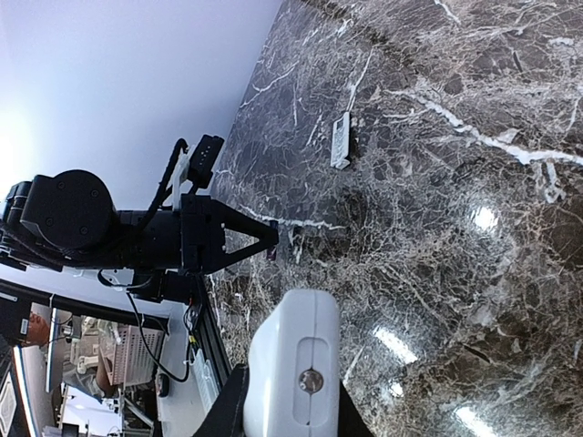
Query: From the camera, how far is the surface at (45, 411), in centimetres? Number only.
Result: 270.7
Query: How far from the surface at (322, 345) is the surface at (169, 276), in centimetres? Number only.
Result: 58.4
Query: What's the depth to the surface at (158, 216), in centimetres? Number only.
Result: 26.8
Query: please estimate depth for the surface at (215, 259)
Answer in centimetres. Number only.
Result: 27.3
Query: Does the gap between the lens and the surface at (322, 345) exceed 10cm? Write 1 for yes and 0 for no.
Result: 0
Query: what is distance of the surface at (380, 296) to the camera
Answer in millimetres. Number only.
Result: 196
